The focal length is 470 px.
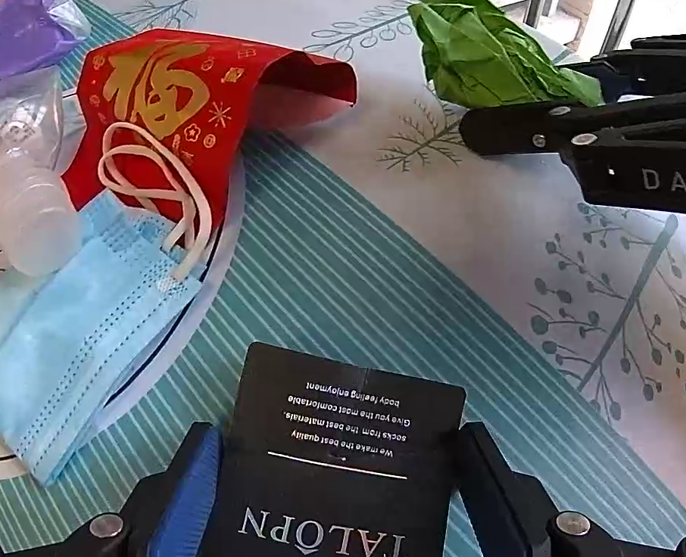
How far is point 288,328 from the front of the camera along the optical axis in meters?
0.14

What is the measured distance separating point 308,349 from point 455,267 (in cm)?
5.6

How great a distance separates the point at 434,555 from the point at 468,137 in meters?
0.15

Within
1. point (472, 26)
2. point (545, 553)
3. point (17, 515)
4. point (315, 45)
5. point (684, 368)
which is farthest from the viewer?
point (315, 45)

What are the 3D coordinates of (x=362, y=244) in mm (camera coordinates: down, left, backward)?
(-11, -6, -156)

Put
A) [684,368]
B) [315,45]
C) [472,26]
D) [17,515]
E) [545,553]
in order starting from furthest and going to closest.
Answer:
[315,45]
[472,26]
[684,368]
[17,515]
[545,553]

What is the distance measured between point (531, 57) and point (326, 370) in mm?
144

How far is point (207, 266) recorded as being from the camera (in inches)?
5.88

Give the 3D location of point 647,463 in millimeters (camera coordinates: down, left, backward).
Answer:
(56, -98, -117)

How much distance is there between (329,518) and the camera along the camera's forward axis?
0.317 feet

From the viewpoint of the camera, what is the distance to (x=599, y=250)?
0.520 ft

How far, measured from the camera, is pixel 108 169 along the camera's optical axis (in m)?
0.15

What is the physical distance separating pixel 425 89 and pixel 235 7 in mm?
143

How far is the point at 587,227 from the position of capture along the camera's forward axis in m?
0.16

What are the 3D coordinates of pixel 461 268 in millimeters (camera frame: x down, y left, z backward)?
(-4, -39, -152)

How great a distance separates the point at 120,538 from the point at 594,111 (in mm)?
169

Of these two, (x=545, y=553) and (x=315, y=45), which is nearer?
(x=545, y=553)

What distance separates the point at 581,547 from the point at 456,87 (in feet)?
0.55

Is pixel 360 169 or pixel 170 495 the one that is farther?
pixel 360 169

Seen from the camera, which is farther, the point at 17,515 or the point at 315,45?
the point at 315,45

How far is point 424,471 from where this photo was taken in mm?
104

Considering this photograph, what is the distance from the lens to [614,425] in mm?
124

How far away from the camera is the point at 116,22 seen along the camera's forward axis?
25.7 centimetres
